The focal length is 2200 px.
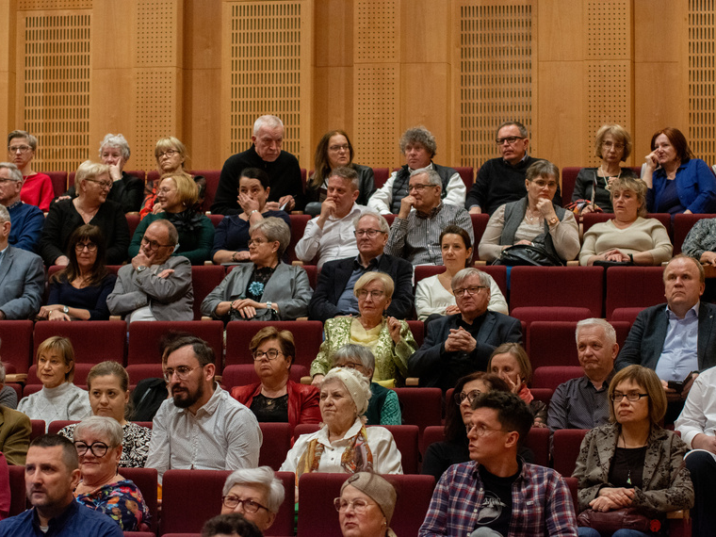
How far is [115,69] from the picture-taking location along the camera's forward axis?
1313cm

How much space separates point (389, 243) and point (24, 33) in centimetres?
504

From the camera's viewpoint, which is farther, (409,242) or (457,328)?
(409,242)

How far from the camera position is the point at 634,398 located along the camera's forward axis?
5907mm

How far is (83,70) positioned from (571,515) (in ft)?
29.2

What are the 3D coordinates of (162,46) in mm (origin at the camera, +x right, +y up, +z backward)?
(-1160, 1316, -13017)

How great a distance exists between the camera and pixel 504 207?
9.48m

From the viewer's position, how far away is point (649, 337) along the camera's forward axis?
292 inches

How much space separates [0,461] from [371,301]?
2195mm

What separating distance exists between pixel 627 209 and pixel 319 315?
151 centimetres

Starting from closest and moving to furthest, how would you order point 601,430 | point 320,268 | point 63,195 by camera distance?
point 601,430 < point 320,268 < point 63,195

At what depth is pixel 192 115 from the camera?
1342cm

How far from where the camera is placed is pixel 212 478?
554 cm

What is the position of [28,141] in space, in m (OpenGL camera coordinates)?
(-1.70, 0.65, -11.30)

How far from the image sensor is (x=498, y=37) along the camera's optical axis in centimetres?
1290

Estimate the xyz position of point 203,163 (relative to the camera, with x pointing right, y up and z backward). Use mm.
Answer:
(-934, 637, -13307)

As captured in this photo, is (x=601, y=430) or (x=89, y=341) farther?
(x=89, y=341)

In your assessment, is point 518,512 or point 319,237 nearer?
point 518,512

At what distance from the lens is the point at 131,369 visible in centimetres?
758

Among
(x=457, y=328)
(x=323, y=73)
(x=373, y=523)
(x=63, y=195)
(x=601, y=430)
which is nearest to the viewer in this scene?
(x=373, y=523)

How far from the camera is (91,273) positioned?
8908mm

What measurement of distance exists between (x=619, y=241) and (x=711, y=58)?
3.74 meters

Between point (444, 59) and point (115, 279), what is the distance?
4123mm
